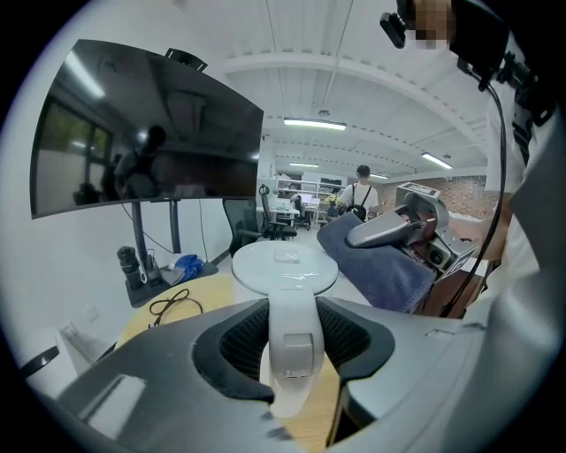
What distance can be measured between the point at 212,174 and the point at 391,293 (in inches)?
32.62

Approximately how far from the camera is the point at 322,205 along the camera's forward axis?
4384 millimetres

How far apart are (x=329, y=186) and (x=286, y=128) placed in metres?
2.36

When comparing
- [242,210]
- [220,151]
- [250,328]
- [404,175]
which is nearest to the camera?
[250,328]

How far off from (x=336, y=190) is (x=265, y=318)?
4870mm

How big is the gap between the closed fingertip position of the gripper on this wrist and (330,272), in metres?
0.04

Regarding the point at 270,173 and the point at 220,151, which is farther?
the point at 270,173

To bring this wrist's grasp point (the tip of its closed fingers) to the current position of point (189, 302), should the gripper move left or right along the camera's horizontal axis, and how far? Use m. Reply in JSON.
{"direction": "left", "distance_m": 0.291}

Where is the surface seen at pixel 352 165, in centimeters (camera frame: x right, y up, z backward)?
(250.1, 241.1, -442.8)

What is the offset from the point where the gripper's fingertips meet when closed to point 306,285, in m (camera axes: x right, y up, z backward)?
(0.010, 0.004, -0.002)

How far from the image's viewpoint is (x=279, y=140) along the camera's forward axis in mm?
3564

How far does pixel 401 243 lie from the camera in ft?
0.43

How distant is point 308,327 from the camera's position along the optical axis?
85 mm

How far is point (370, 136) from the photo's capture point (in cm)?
255.5

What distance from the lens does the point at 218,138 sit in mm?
610

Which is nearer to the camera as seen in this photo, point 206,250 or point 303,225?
point 206,250

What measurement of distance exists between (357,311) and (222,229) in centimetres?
203.5

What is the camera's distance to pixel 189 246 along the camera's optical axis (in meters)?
1.20

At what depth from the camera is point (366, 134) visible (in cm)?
249.9

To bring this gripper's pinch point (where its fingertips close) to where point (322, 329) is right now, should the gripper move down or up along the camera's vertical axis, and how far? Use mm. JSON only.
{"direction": "down", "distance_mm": 25}

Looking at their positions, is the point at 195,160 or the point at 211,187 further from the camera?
the point at 211,187

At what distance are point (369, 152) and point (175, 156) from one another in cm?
465.9

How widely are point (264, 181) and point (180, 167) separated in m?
2.57

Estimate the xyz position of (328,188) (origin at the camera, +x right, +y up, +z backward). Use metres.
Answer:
(1.490, 1.403, -4.426)

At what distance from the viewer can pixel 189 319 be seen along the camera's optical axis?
6.1 cm

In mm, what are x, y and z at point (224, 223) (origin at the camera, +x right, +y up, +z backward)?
(-925, 85, -1897)

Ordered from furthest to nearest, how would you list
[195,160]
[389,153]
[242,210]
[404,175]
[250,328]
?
[404,175] → [389,153] → [242,210] → [195,160] → [250,328]
